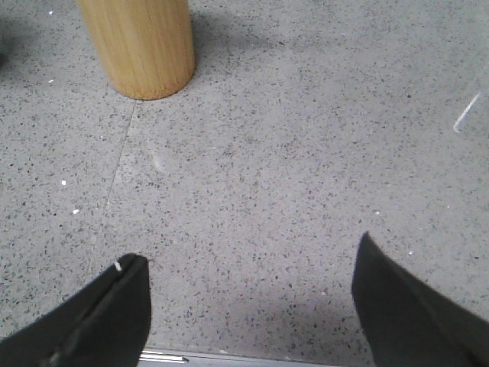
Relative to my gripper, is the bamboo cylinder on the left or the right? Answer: Left
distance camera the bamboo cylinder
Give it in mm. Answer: 273 millimeters
